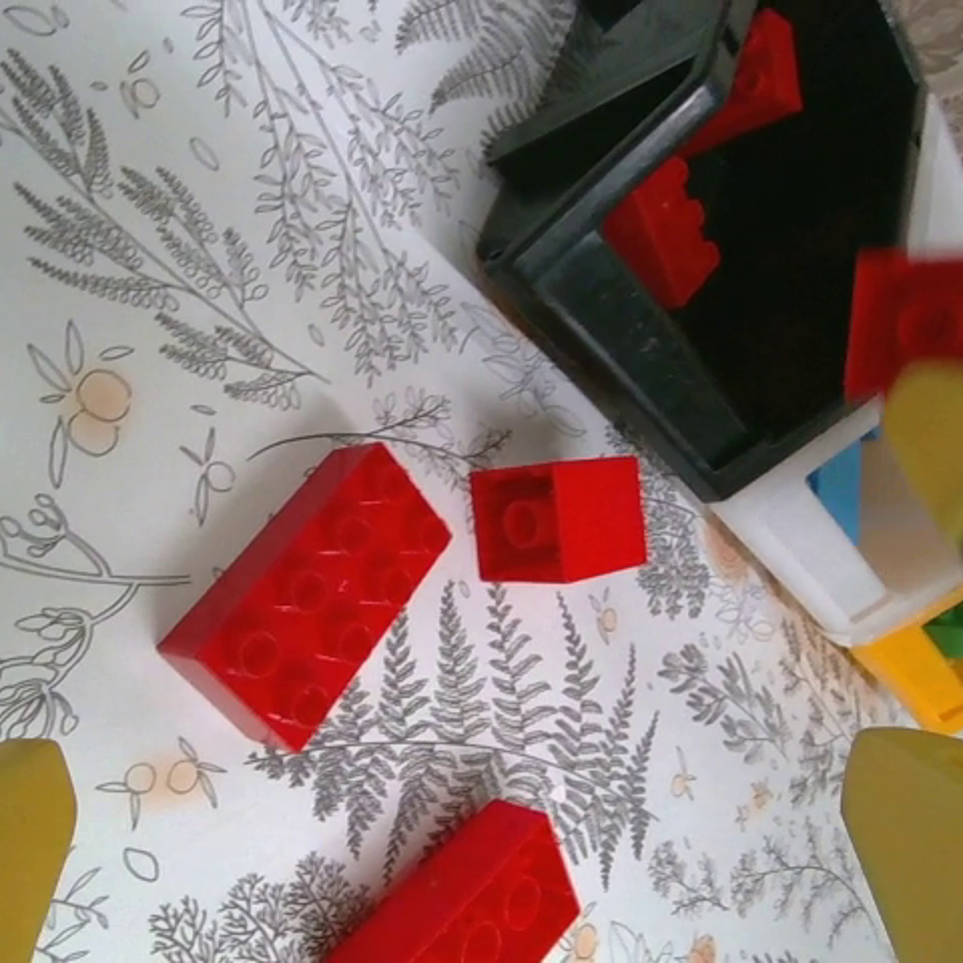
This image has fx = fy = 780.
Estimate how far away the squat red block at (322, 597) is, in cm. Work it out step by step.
Actual span ~ 3.5 cm
Opposite edges: (256, 538), (374, 644)
Apparent span = sqrt((374 - 256)**2 + (644 - 538)**2) = 159 px
Depth = focal length * actual span / apparent span = 780 * 3.5 / 159 = 17.2 cm
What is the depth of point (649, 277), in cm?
26.8
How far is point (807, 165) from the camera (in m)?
0.302
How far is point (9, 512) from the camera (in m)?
0.144
